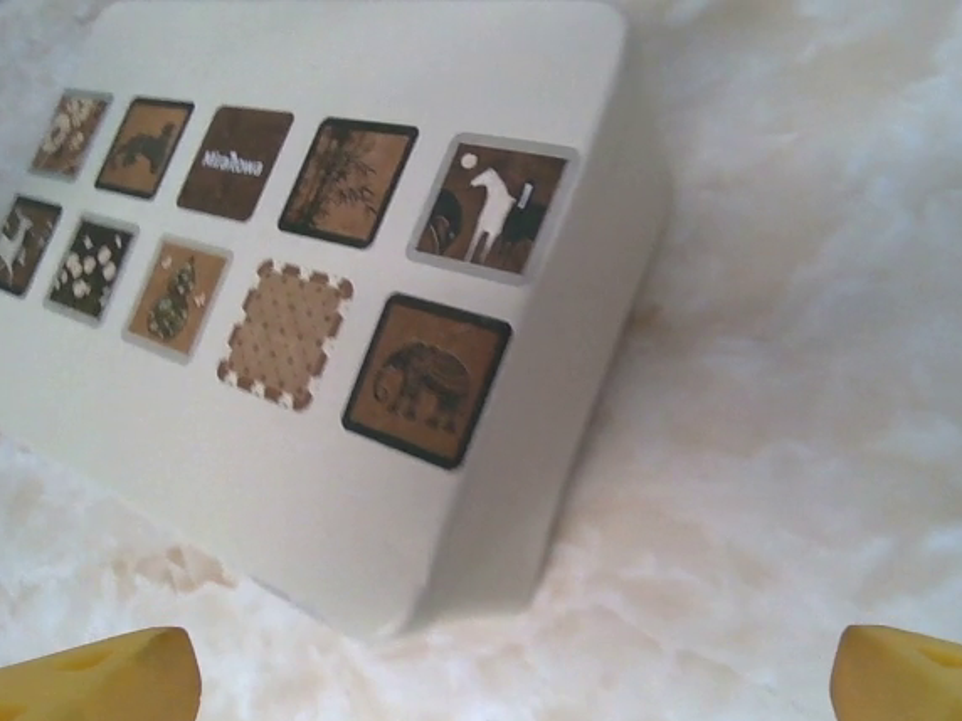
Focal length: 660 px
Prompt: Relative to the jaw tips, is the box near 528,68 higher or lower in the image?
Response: higher

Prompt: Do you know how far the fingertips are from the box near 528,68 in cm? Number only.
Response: 15.3

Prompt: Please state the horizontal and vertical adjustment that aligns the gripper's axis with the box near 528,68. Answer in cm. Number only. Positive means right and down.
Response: 0.5, -7.8

